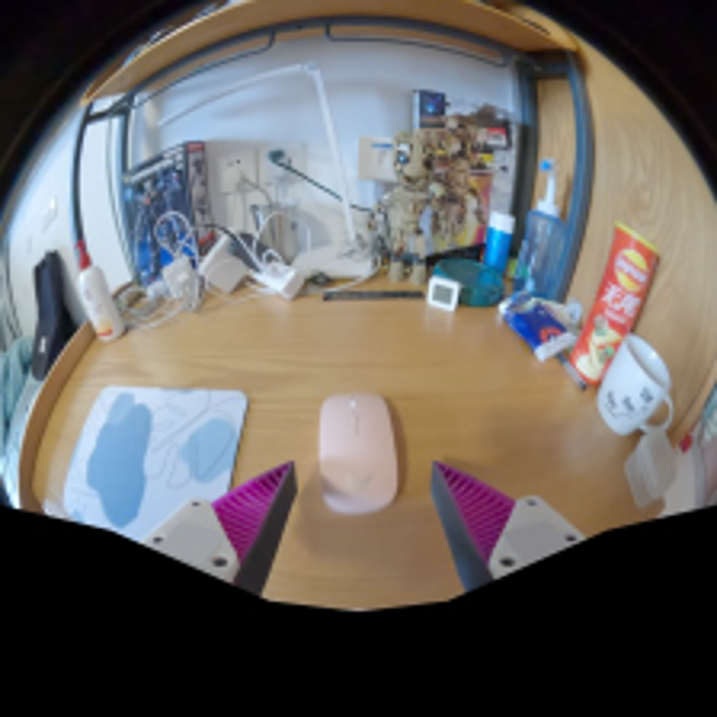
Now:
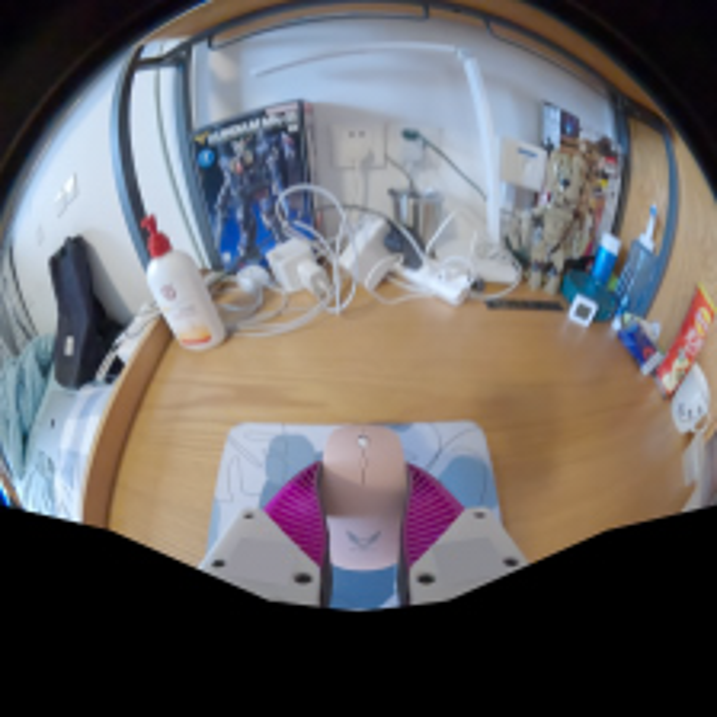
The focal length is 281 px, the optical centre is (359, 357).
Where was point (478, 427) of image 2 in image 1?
[244, 397]
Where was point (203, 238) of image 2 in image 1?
[131, 257]
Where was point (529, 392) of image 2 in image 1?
[321, 370]
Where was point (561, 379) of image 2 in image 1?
[374, 360]
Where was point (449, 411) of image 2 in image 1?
[229, 382]
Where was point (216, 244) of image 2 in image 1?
[136, 262]
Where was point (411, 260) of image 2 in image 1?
[251, 263]
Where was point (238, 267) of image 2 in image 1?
[150, 281]
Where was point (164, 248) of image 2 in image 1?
[87, 263]
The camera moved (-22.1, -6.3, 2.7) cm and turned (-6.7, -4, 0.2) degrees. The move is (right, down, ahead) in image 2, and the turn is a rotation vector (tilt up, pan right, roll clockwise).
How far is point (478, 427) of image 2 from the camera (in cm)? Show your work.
Same point in image 1: (244, 397)
Lens distortion: too large to triangulate
Depth by eye ≈ 26.3 cm
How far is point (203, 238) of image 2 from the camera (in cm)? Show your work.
Same point in image 1: (131, 257)
Lens distortion: too large to triangulate
Depth by eye ≈ 46.3 cm
